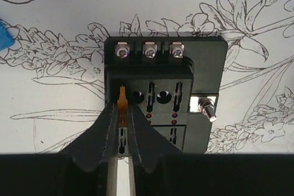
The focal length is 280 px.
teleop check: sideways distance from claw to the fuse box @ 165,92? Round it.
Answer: Around 3 centimetres to the right.
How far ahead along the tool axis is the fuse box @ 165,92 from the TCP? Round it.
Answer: The fuse box @ 165,92 is 1 centimetre ahead.
